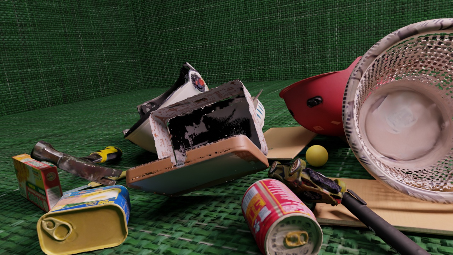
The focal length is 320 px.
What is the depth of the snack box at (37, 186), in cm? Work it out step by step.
Opposite edges: (30, 155), (43, 210)
True size ≈ 9.8 cm
Size in the image = √((43 - 30)² + (210 - 155)²) = 57 px
Depth = focal length · true size / size in the image = 320 · 9.8 / 57 = 55.0 cm
